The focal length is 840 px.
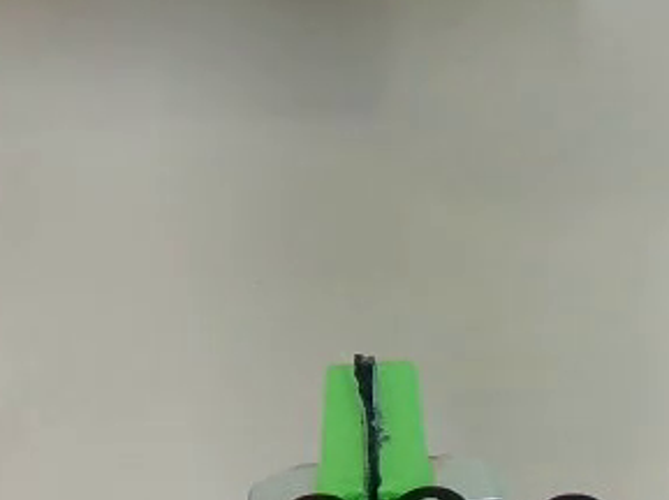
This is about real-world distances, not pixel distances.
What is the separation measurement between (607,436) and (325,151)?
23.0 centimetres

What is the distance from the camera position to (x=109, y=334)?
1.349 feet

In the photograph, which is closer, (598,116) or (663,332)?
(598,116)

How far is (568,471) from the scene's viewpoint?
45.8cm

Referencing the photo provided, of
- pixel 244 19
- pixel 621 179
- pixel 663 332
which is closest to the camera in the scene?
pixel 244 19

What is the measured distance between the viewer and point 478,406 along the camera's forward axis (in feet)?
1.426

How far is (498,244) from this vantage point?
1.298ft

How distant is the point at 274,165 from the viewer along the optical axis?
0.376 metres

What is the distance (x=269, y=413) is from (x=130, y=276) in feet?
0.338

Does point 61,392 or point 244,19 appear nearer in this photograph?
point 244,19

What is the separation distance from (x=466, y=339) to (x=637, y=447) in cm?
13.4

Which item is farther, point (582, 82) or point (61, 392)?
point (61, 392)

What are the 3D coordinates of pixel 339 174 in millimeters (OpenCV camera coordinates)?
(2, -34, 379)

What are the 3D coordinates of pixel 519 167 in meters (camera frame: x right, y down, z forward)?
(0.086, -0.037, 0.380)

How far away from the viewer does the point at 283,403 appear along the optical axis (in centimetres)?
43.0

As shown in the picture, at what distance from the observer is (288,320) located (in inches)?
16.13

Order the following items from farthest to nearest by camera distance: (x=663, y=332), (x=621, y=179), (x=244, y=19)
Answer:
(x=663, y=332), (x=621, y=179), (x=244, y=19)

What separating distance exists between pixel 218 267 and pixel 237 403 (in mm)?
79

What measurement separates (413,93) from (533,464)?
0.732 feet

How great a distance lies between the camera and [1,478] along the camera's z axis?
17.75 inches

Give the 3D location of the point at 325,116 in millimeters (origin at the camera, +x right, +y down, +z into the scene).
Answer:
(-4, -59, 367)

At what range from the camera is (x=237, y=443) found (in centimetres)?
44.0

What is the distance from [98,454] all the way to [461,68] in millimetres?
282
